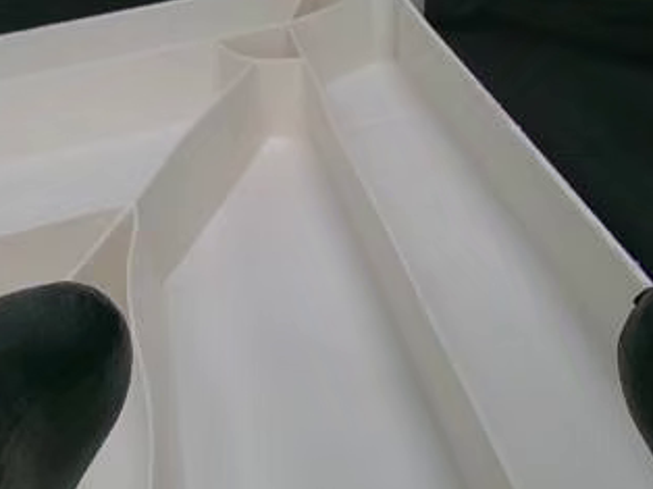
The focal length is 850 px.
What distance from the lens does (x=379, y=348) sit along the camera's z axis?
0.23m

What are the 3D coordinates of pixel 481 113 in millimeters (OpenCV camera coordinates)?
(53, -45, 291)

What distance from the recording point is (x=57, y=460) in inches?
3.06

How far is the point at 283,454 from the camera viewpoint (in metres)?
0.21

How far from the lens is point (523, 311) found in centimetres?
23.2

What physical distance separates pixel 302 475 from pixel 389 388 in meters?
0.03

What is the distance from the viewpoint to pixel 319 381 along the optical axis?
0.23 meters

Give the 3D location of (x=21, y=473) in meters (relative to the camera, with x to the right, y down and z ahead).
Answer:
(-0.026, 0.020, 0.070)

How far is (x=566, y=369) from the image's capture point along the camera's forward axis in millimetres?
211

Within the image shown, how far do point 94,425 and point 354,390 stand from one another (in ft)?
0.47

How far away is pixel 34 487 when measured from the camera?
7.2 centimetres

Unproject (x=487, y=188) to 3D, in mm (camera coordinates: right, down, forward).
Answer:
(53, -18, 281)

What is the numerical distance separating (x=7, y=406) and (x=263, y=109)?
0.908ft

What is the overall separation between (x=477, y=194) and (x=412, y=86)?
8.4cm

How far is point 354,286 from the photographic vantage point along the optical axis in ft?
0.85

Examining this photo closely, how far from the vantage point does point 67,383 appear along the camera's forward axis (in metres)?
0.08
